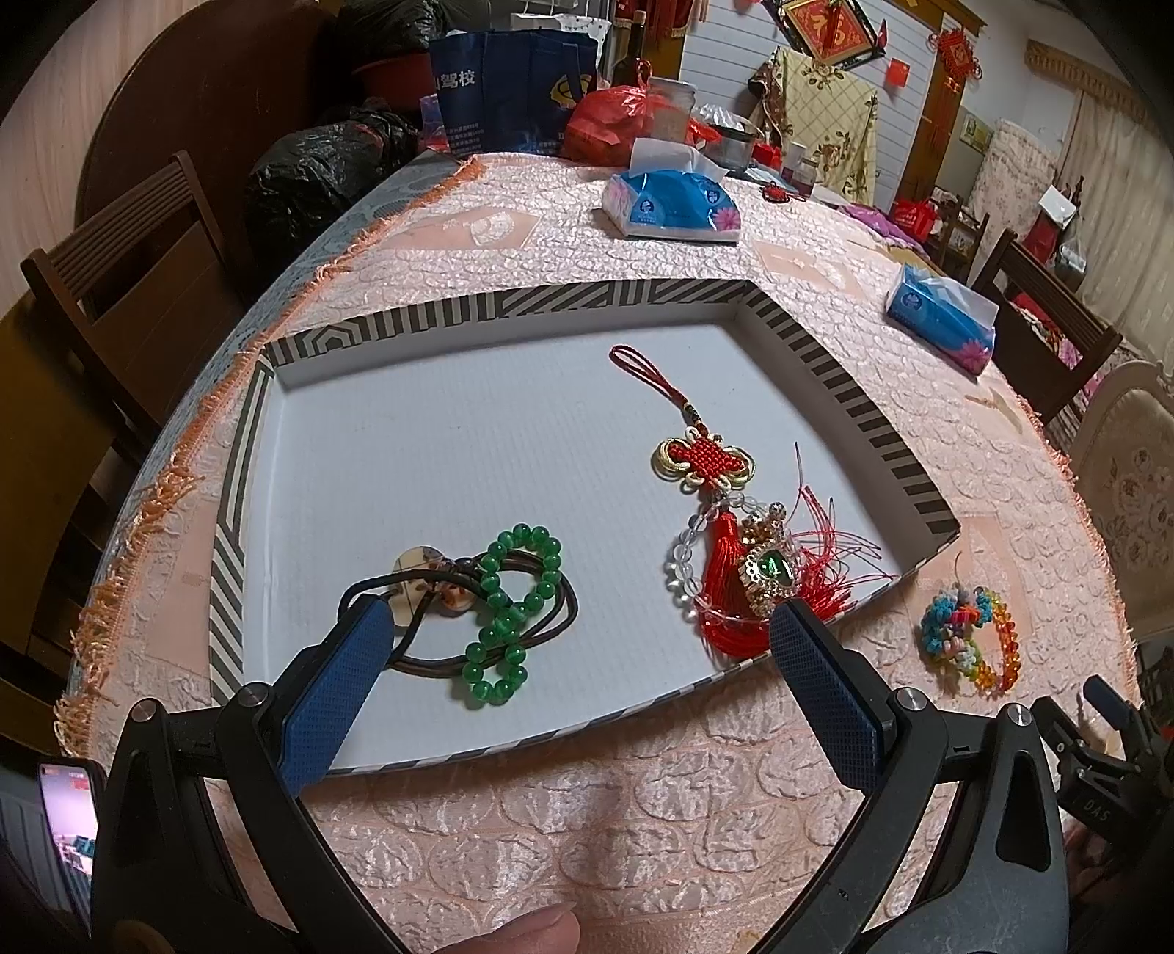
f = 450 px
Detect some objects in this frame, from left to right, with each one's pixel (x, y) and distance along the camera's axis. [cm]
white cardboard box lid: [296, 527]; 18.2 cm
black plastic bag: [307, 180]; 49.5 cm
green bead bracelet: [510, 618]; 15.8 cm
red plastic bag: [603, 129]; 55.3 cm
blue tissue pack: [665, 203]; 39.1 cm
clear bead bracelet: [682, 580]; 18.3 cm
red plastic bag: [917, 219]; 207.5 cm

